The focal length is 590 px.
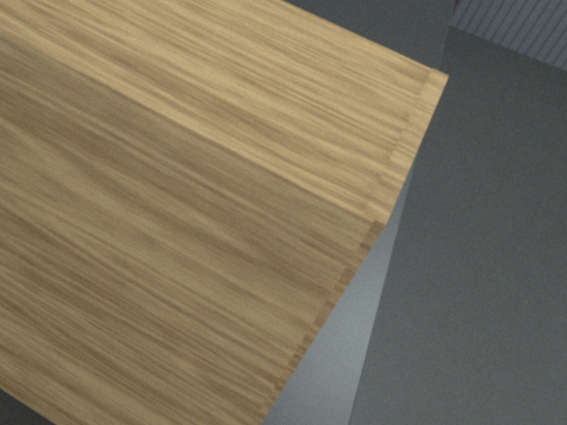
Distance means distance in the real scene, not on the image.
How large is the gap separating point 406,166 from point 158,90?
0.156 m

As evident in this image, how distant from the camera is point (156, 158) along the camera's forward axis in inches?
14.06

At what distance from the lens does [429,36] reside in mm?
1670

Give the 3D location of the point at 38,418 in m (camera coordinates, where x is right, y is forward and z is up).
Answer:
(-0.296, 0.710, -0.249)

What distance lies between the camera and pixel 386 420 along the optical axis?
171.6 cm

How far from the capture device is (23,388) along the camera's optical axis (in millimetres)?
685

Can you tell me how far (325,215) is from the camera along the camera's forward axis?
0.332 meters

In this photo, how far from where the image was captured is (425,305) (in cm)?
203.9

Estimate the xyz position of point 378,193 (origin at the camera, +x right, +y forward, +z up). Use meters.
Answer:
(0.054, 0.340, 0.011)

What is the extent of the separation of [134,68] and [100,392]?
380mm

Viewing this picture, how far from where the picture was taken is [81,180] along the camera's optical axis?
0.401m

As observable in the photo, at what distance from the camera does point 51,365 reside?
0.612 metres

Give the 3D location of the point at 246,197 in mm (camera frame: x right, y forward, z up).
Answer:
(-22, 348, 9)

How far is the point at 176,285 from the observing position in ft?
1.415

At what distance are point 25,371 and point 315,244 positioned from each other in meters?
0.460
